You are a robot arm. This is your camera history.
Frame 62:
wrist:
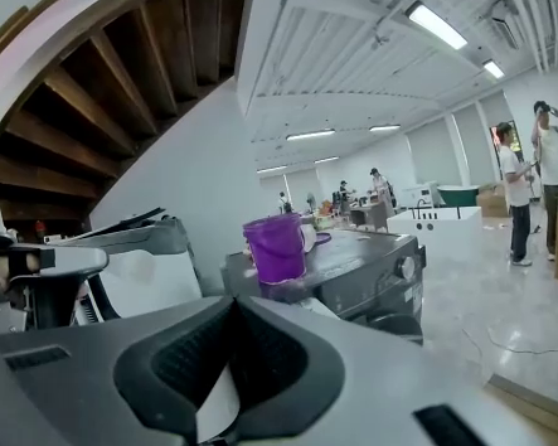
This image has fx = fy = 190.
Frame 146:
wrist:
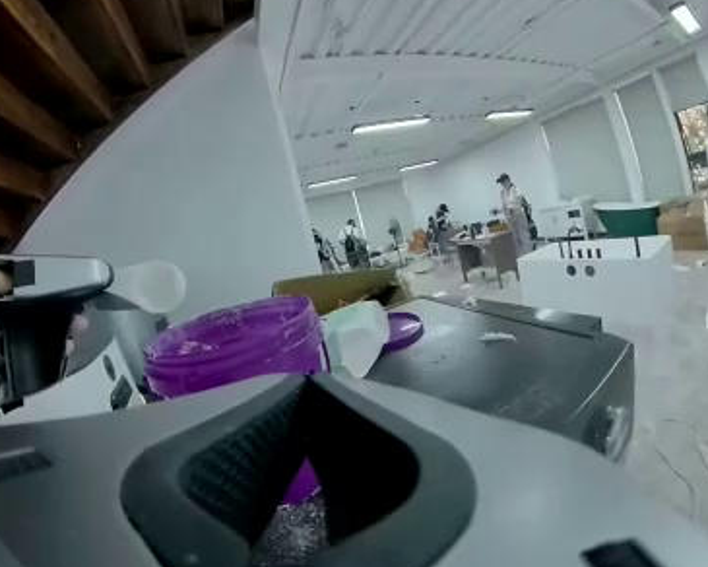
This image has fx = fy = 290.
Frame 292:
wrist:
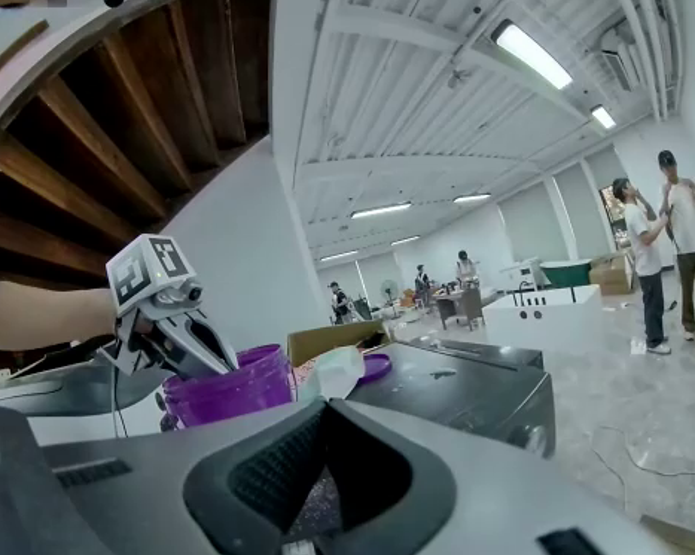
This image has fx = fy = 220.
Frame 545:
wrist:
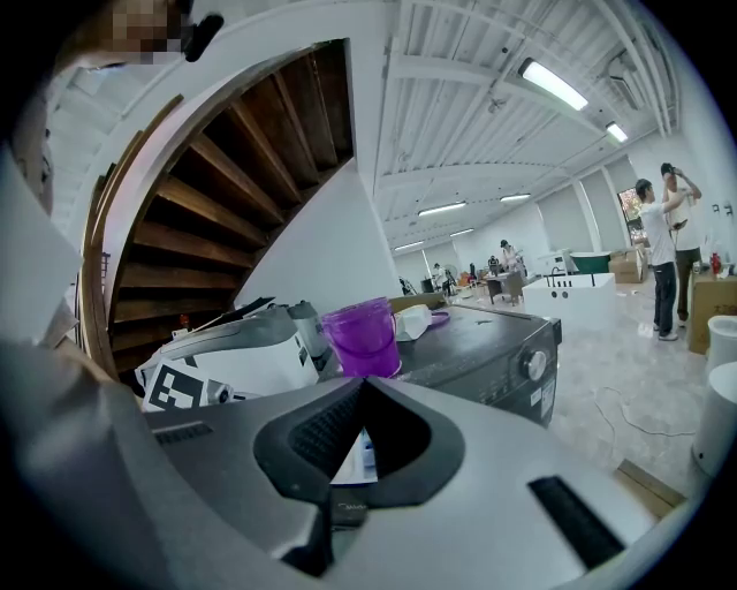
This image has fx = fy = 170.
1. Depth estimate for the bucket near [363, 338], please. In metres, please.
0.34 metres
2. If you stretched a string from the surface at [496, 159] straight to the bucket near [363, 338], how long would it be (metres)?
3.81 metres
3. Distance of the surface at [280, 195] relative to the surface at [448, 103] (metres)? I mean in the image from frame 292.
1.96 metres
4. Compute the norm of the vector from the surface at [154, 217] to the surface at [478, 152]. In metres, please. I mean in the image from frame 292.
4.18 metres
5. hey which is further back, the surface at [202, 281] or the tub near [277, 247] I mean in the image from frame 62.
The surface at [202, 281]
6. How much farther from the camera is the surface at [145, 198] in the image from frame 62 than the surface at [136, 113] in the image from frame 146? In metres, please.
0.33 metres
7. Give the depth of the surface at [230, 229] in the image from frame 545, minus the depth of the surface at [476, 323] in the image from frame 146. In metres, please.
0.54 metres
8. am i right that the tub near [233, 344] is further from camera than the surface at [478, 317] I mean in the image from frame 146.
No
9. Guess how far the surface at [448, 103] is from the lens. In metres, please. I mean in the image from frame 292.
1.92 metres
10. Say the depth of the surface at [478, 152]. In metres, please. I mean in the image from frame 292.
3.09 metres
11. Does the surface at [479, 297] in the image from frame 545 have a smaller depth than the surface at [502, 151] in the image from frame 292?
No
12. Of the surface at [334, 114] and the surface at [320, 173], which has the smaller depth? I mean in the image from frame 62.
The surface at [334, 114]
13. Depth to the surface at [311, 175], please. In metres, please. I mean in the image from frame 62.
4.84 metres
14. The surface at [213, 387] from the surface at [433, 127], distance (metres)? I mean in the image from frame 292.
3.05 metres
